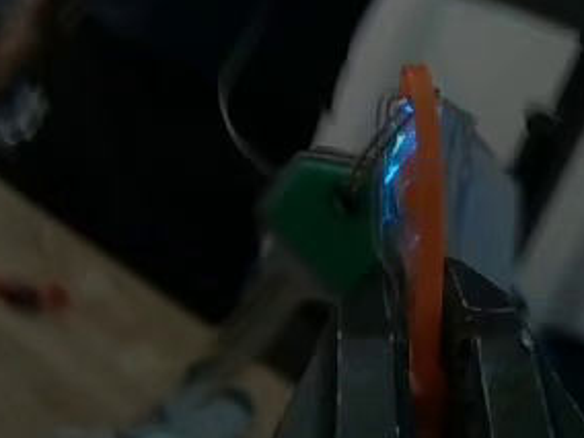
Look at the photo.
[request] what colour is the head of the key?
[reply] green
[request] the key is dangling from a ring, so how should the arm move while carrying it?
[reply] slowly, so it doesn't swing or snag
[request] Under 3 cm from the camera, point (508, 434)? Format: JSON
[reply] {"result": false}
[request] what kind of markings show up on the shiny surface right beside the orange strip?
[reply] it has bright, streaky blue glints on it.
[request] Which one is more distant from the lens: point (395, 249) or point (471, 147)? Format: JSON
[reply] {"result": "point (471, 147)"}
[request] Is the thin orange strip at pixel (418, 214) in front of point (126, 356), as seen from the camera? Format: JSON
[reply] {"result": true}
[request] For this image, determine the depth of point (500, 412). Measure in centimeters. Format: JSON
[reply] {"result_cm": 7.5}
